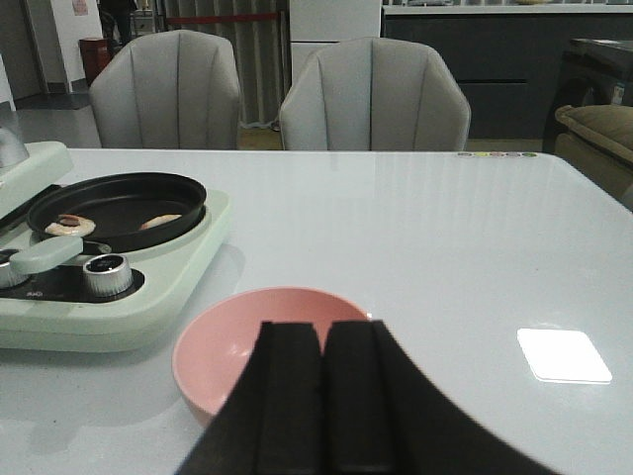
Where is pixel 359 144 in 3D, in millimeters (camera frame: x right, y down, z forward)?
(127, -223, 1343)

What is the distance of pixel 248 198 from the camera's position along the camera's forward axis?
27.90 inches

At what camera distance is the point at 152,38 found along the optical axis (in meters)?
1.573

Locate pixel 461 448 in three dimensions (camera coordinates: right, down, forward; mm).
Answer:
(21, 31, 68)

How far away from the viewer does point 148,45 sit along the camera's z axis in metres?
1.576

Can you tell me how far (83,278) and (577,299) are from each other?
1.423 ft

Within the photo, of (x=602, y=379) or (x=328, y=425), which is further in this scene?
(x=602, y=379)

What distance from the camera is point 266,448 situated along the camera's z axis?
72mm

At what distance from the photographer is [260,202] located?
0.693m

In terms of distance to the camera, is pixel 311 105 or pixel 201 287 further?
pixel 311 105

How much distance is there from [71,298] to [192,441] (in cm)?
14.0

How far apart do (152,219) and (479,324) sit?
1.112ft

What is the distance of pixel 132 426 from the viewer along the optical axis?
0.333m

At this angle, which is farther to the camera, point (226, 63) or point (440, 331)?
point (226, 63)

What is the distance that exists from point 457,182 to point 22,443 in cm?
64.6

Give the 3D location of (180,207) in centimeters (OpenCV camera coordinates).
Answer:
(-14.8, -2.1, 54.1)

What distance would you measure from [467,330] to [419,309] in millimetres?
47

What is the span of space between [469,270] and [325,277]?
152mm

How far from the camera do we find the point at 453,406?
7.9 cm

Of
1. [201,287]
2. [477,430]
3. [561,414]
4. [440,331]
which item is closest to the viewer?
[477,430]

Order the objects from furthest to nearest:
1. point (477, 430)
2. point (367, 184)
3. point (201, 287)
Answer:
point (367, 184)
point (201, 287)
point (477, 430)

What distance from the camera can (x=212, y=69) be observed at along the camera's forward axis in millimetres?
1537

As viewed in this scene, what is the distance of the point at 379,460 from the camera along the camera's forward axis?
0.072 metres
